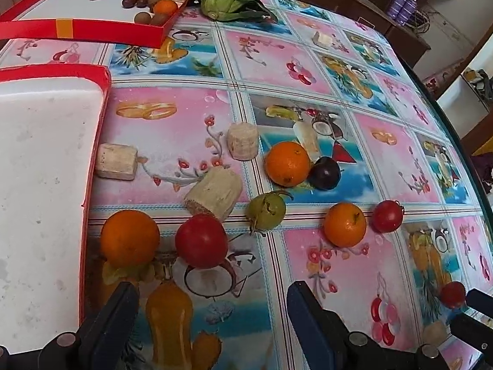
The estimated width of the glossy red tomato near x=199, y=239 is 0.030 metres.
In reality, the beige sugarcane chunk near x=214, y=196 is 0.028 metres wide.
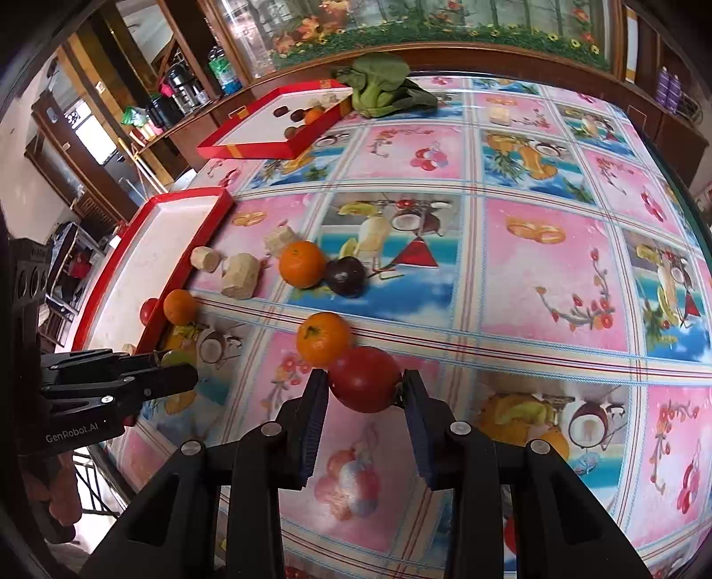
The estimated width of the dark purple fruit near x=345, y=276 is 0.028 metres.
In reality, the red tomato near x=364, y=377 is 0.031 metres wide.
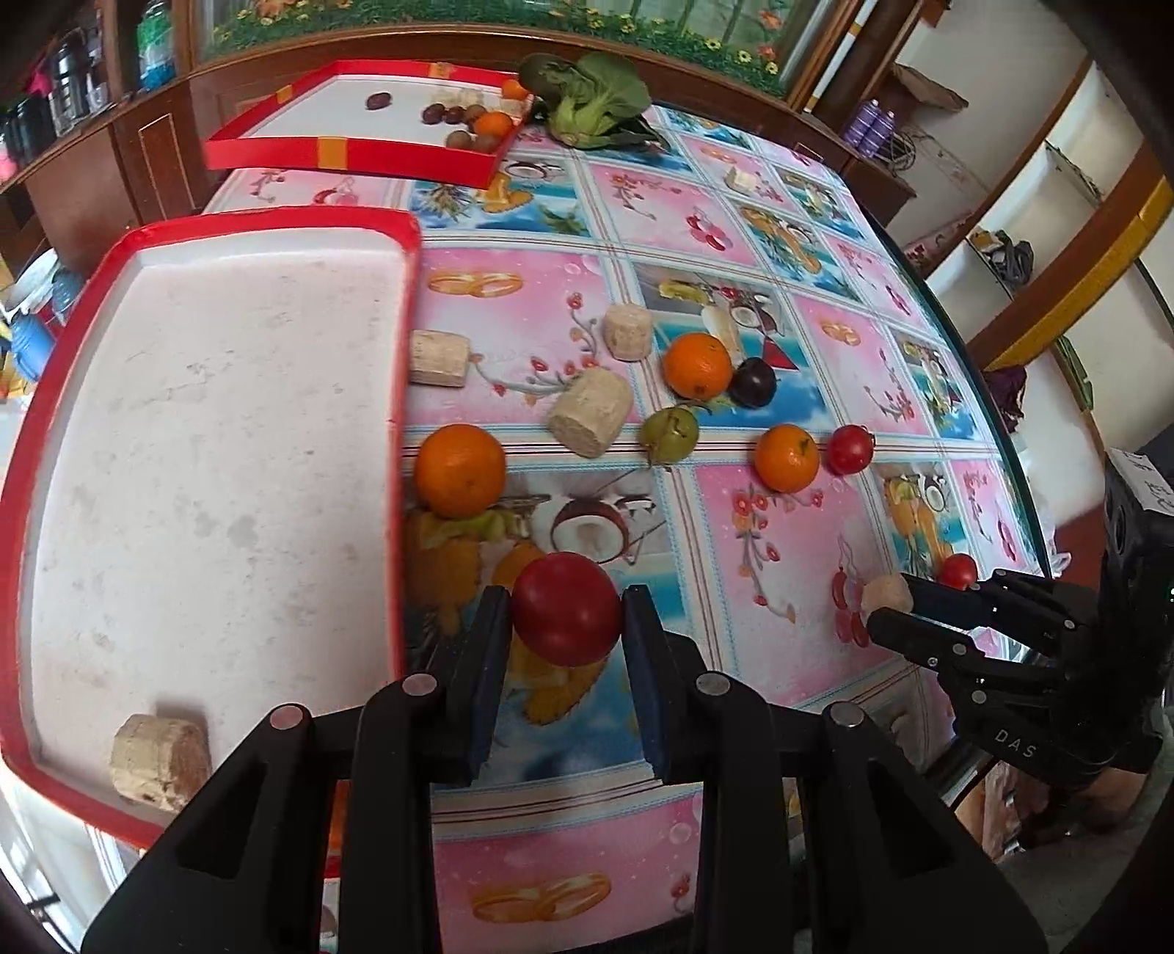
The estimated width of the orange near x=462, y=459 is 0.033 metres.
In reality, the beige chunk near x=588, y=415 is 0.028 metres wide.
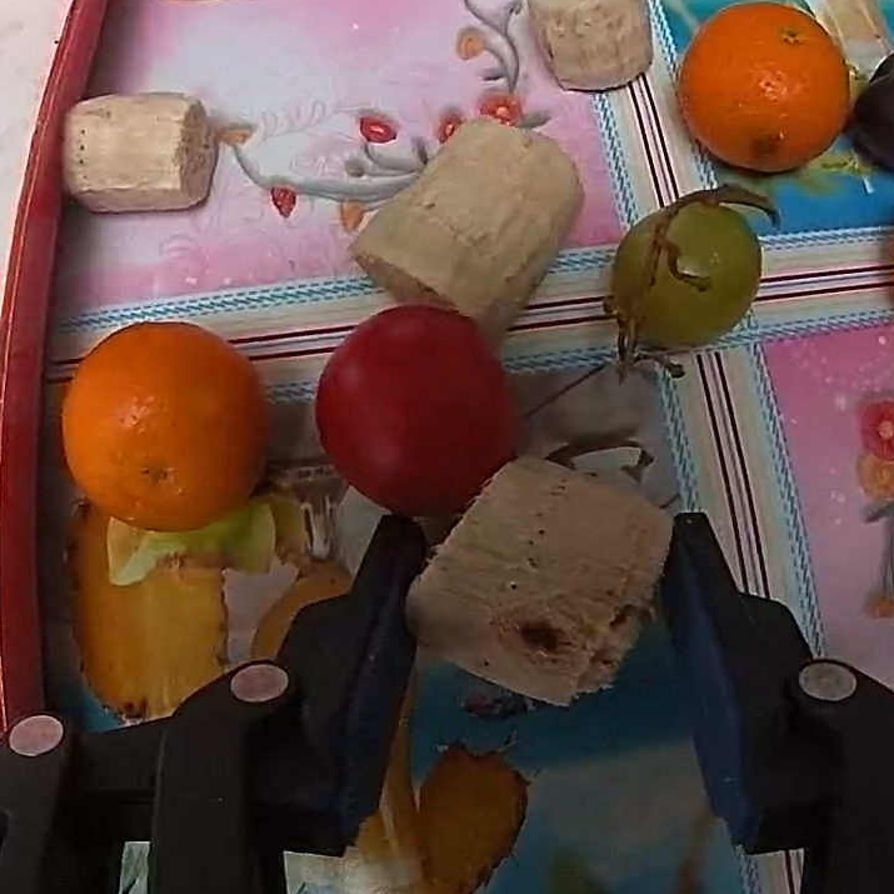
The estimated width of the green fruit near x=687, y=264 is 0.026 metres.
